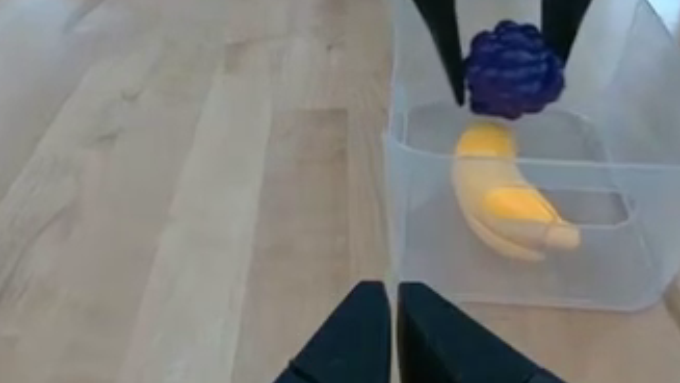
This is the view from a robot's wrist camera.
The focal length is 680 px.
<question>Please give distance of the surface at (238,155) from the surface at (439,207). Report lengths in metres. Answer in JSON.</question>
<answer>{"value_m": 0.159}</answer>
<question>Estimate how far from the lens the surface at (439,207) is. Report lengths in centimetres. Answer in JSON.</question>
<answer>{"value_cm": 27.4}</answer>
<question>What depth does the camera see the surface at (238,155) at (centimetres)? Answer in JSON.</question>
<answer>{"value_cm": 39.4}</answer>
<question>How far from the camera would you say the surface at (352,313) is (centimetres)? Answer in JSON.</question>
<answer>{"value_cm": 9.3}</answer>
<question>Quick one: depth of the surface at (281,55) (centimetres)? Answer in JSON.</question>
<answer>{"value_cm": 49.9}</answer>
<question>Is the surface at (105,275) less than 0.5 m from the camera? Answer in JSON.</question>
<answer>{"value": true}</answer>
